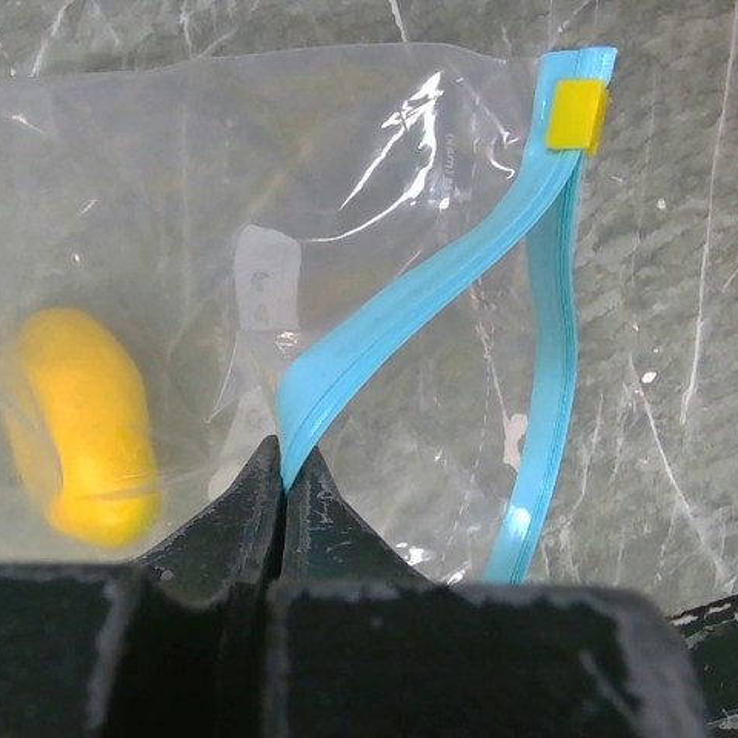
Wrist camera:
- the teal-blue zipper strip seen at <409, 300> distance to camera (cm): 13.2
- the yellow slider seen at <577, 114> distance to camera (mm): 128
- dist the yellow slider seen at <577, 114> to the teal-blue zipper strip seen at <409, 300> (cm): 4.8
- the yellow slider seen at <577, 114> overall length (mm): 14
